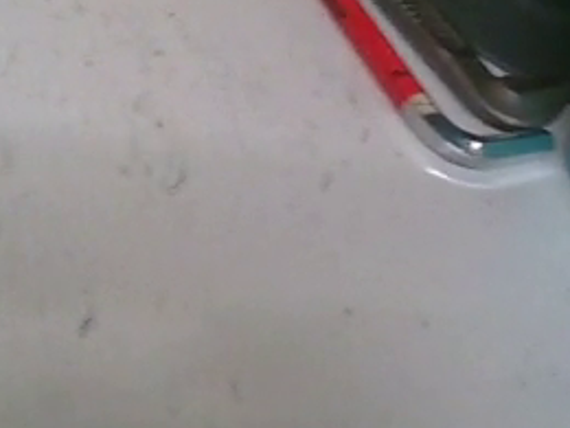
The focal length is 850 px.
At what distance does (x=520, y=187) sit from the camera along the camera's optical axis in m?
0.289

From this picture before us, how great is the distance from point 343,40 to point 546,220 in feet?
0.313

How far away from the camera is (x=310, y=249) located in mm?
236

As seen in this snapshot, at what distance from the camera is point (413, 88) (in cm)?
28.5

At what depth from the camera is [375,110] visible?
28.5 cm

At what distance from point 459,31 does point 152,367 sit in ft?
0.599

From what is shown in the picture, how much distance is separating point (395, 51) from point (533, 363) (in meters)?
0.118

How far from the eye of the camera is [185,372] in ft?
0.652

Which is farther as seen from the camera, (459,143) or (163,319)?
(459,143)

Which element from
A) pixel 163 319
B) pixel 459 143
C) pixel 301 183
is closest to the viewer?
pixel 163 319

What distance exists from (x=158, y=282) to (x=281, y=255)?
36 mm

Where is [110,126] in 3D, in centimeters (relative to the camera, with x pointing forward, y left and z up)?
(23.8, 4.8, 2.5)

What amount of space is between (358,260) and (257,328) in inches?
1.62

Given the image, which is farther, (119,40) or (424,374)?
(119,40)

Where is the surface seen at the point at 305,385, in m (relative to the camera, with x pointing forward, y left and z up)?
(0.208, -0.005, -0.041)

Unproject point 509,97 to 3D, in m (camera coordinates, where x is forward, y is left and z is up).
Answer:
(0.294, -0.079, 0.041)

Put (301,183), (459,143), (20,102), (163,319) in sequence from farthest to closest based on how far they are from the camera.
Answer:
(459,143)
(301,183)
(20,102)
(163,319)

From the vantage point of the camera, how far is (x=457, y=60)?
0.299 meters

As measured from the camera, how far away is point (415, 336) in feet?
0.755

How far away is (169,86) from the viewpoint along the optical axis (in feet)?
0.840

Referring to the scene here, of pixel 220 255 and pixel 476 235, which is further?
pixel 476 235

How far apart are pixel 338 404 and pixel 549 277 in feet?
0.307

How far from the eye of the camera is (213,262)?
221 mm
